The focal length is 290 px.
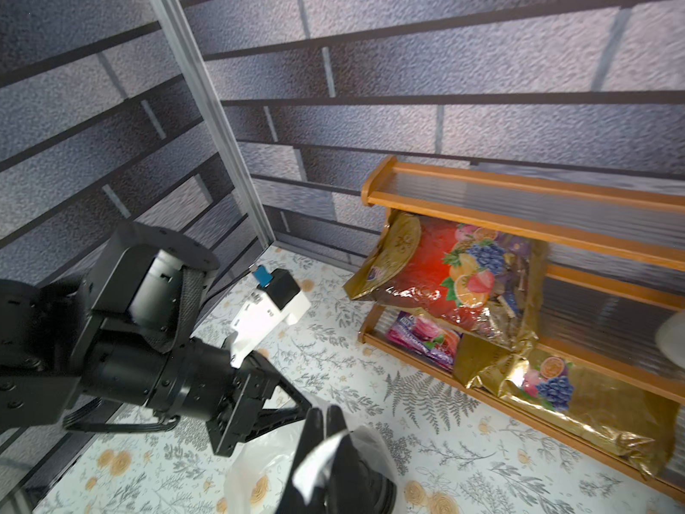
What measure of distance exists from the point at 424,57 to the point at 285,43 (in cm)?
24.2

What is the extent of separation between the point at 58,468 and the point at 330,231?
748 millimetres

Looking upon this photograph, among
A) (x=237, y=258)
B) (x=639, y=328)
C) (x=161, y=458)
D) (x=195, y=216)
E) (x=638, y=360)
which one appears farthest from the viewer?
(x=237, y=258)

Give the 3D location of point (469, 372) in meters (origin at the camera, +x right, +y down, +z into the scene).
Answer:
(0.208, 0.179, 0.496)

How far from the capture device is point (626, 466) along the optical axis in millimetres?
404

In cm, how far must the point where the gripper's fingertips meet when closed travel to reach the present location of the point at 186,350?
17.5

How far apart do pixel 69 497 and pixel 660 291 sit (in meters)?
0.994

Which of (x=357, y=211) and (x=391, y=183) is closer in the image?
(x=391, y=183)

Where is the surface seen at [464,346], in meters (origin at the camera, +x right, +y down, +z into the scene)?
(0.216, 0.150, 0.534)

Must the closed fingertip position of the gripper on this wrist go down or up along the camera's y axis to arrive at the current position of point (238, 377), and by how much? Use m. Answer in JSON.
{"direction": "down", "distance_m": 0.046}

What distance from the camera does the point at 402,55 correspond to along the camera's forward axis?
425mm

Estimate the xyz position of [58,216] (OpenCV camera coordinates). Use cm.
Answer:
(-50.1, -6.6, 46.8)

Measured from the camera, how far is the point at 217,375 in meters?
0.234

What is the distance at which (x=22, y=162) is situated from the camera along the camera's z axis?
1.366ft

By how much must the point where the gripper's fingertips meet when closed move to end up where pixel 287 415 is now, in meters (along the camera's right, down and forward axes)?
(-0.049, 0.096, 0.187)

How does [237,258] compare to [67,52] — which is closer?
[67,52]

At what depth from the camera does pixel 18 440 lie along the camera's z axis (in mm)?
483

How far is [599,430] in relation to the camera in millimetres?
413

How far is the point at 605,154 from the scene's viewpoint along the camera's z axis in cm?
39.0

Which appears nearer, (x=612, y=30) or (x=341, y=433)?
(x=341, y=433)

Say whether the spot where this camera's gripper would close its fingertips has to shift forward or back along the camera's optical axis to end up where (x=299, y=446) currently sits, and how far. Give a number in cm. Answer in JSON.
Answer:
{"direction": "back", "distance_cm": 2.0}

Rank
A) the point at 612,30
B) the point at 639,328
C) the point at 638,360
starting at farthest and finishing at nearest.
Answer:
the point at 639,328 → the point at 638,360 → the point at 612,30

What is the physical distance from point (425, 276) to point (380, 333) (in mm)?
221

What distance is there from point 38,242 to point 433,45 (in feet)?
2.259

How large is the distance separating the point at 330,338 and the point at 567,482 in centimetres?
41.5

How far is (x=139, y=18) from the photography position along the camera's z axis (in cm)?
51.3

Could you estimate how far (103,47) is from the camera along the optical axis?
0.475 meters
